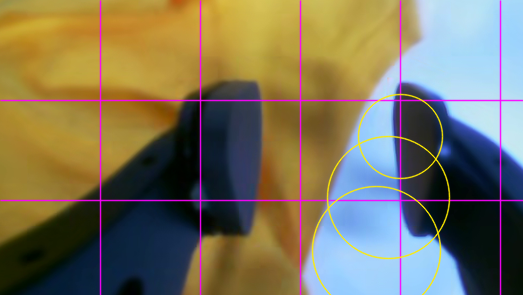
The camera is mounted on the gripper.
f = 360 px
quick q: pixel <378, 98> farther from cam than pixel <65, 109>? no
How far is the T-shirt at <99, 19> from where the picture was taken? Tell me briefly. Somewhere near 0.202 m.
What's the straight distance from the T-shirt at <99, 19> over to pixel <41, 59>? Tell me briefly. They're about 0.040 m apart.
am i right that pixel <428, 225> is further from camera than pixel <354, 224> no
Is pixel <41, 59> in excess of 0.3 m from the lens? no
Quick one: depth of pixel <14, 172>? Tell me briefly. Estimated at 0.233 m.
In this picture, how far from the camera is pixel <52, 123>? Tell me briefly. Around 0.219 m.
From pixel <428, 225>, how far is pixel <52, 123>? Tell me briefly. Approximately 0.206 m.
